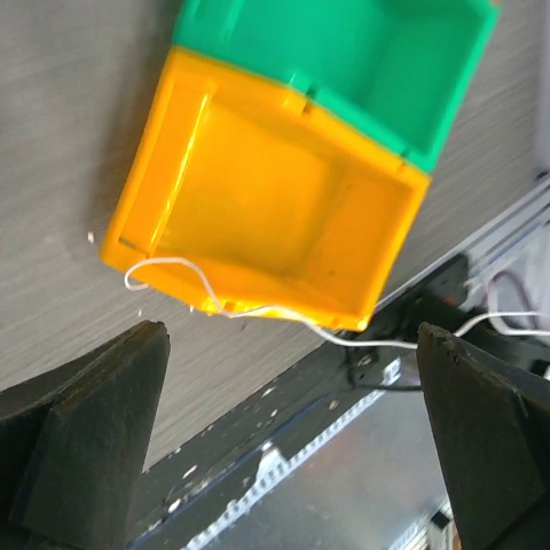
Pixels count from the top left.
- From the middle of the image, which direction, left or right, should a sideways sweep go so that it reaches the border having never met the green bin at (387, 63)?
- Left
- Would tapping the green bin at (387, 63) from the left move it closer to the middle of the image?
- No
